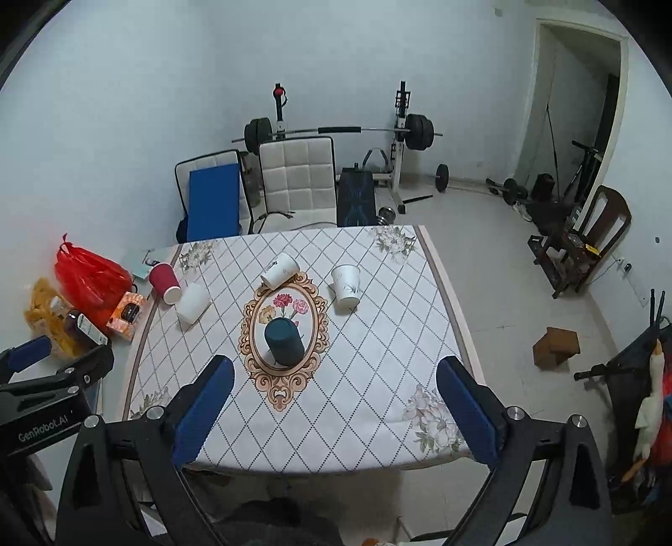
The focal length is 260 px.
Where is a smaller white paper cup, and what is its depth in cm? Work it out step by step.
Location: (283, 268)
Endpoints: (266, 285), (293, 258)
Size in pixels = √((293 − 266)² + (285 − 258)²) = 38 px
Physical size ≈ 9.7 cm
Distance from the camera = focal length × physical size ÷ size in pixels = 260 × 9.7 ÷ 38 = 66.4 cm
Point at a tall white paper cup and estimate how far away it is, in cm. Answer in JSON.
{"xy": [194, 300], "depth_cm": 59.3}
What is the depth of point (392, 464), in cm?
39.5
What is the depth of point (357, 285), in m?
0.617
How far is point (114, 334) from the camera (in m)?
0.580
